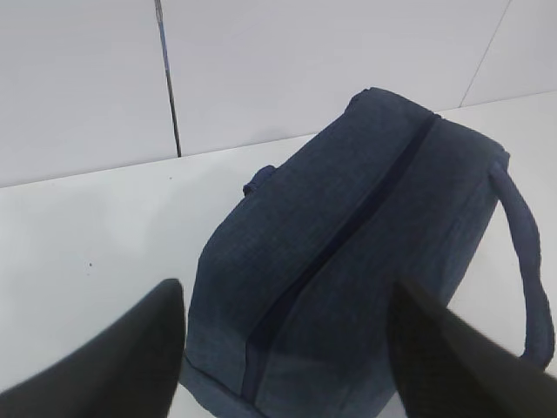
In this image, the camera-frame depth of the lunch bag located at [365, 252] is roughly 188 mm.
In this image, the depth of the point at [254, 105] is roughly 433 mm.
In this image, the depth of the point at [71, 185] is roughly 399 mm.
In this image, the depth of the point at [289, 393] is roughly 186 mm.
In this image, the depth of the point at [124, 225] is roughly 378 mm.
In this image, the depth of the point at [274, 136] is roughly 479 mm.
